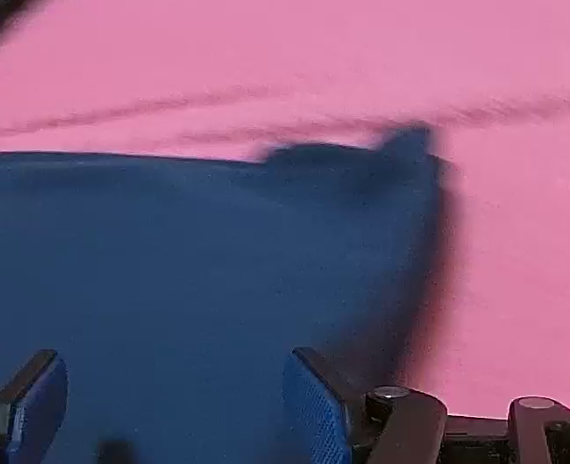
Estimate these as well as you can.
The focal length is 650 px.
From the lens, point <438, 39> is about 411 millimetres away.
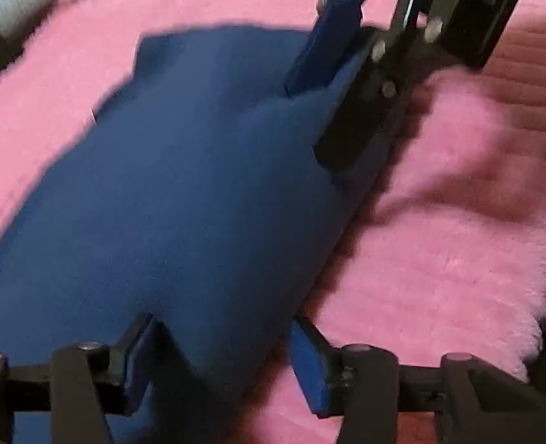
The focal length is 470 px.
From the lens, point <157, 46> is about 310 millimetres away.
